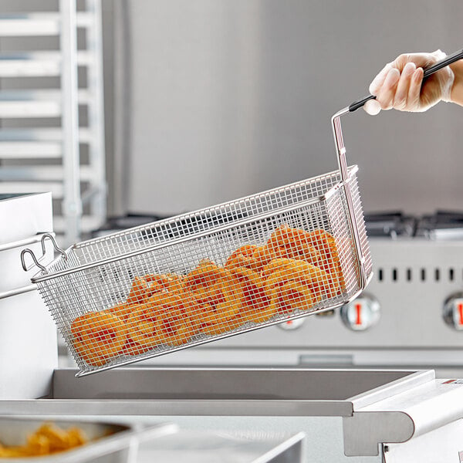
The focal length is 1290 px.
What's the spatial distance between the clear plastic glove at pixel (410, 84) and the fryer basket at pixel (213, 243)? Measure in meters. No need to be exact. Number only. -> 0.3
Length of the fryer basket at pixel (213, 243)? Measure in meters. No need to be exact. Number only. -> 0.3
Whats the length of the pile of fried food at pixel (214, 297)
Measure in meters. No need to be exact. Number only. -> 0.3
In this image, is the fryer basket at pixel (213, 243) narrower than 0.07 m? True or false? -> False.
